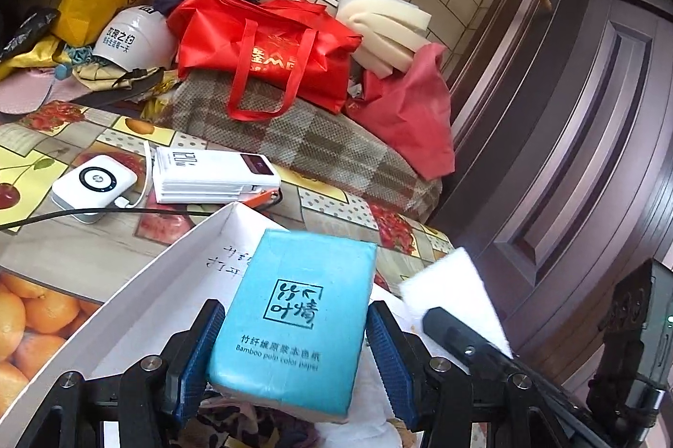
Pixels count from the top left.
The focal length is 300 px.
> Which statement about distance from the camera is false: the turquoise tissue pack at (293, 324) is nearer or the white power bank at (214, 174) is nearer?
the white power bank is nearer
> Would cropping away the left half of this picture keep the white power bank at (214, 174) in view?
no
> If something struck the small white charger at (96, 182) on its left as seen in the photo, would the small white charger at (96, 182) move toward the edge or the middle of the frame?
the middle
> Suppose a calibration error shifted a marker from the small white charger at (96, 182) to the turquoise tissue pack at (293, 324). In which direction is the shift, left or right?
right
